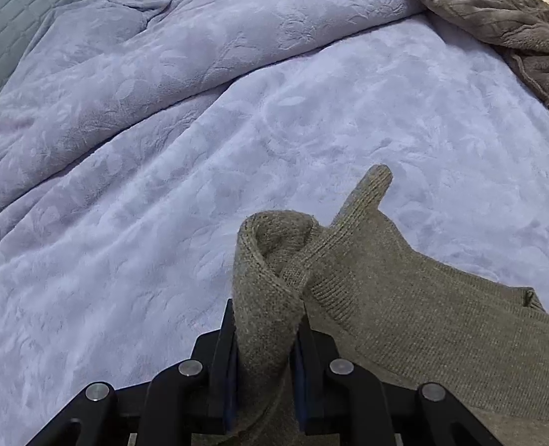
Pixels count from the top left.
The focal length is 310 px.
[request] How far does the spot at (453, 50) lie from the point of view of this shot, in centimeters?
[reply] 31.1
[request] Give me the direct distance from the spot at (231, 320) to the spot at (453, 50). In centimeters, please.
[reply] 42.5
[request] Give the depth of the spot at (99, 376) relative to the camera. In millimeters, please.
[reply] 220
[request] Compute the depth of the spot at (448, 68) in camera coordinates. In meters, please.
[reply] 0.291
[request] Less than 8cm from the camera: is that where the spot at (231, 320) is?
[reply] No
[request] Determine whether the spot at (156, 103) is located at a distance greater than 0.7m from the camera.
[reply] No
